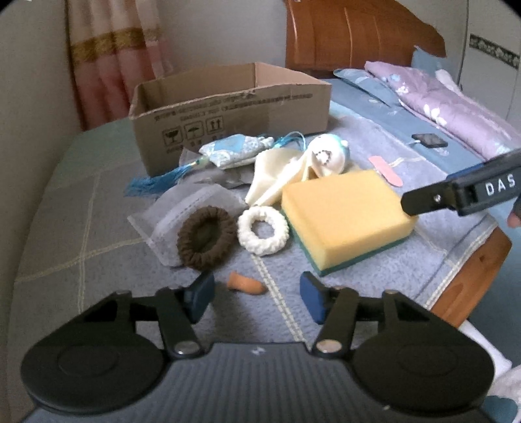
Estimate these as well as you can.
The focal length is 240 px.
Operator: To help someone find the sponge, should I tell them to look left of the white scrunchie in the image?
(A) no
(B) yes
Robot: A
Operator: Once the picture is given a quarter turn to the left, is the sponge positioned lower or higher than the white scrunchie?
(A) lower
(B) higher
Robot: B
